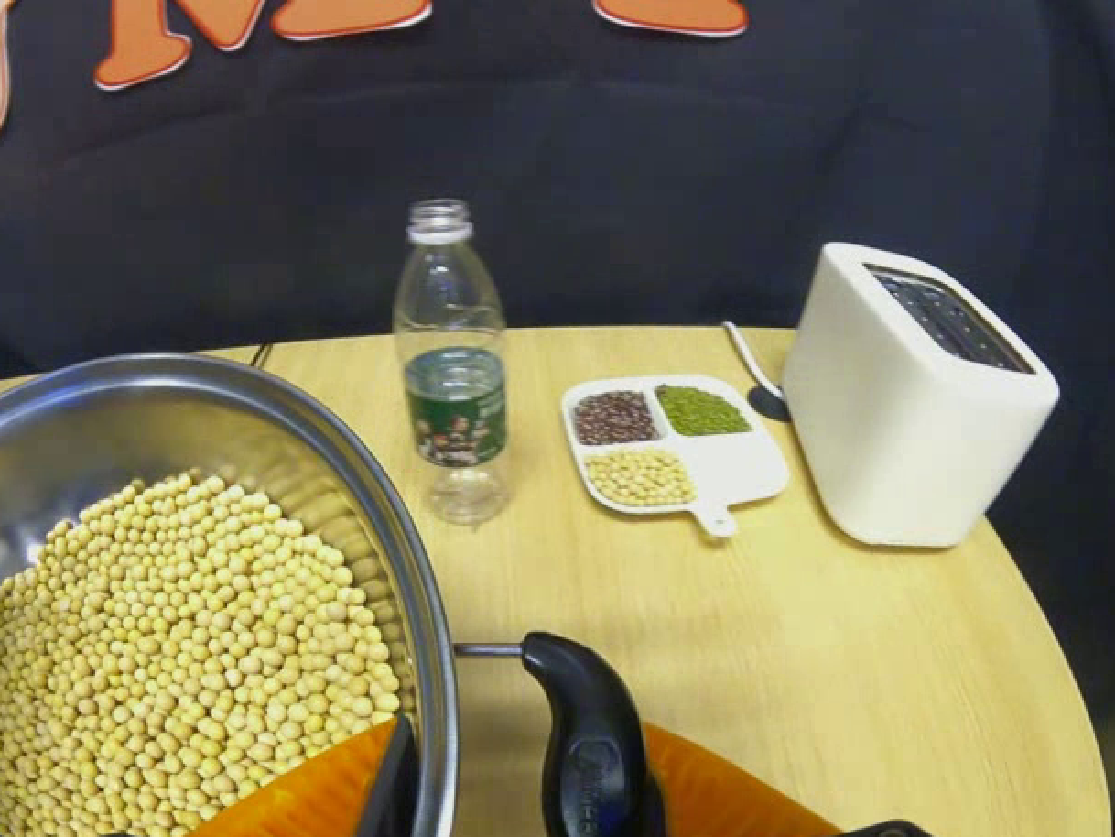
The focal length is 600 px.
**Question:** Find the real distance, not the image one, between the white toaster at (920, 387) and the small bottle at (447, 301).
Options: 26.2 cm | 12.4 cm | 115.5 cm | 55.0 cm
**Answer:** 26.2 cm

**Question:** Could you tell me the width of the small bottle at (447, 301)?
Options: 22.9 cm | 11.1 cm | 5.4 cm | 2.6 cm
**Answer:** 5.4 cm

